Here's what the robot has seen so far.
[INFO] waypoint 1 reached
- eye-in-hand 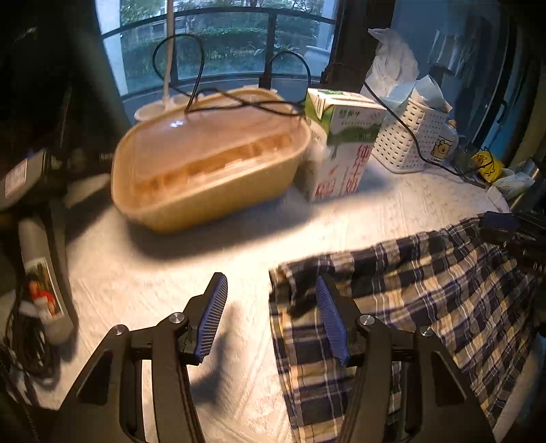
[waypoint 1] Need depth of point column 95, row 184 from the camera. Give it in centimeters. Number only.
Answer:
20.2
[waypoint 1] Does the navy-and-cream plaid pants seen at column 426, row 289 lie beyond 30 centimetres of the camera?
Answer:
No
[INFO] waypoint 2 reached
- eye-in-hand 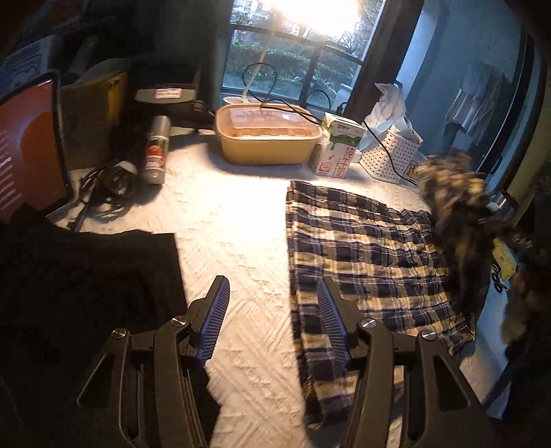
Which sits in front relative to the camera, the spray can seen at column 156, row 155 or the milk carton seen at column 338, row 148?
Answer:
spray can
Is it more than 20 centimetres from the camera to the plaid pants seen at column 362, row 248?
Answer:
Yes
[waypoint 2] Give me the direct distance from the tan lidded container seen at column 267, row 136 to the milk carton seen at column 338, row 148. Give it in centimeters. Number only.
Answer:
12.6
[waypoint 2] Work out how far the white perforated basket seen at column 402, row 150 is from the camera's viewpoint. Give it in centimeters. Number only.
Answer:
36.9
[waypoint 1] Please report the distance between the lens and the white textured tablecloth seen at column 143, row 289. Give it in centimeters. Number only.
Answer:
13.6
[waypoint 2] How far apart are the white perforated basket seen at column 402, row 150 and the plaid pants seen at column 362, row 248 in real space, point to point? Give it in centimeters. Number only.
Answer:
28.5
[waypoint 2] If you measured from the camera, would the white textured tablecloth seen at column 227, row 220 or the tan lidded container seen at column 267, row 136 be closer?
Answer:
white textured tablecloth
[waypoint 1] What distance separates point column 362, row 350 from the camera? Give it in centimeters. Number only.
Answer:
6.1
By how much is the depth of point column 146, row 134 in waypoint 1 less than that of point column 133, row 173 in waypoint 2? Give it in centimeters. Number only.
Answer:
6.1
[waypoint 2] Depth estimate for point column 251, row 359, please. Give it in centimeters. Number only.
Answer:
14.2
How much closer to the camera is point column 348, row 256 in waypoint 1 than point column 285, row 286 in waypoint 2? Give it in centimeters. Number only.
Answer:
4.8
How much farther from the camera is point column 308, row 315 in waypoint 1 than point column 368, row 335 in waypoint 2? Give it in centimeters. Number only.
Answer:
6.2
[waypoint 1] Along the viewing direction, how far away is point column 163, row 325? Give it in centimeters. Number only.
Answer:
6.9
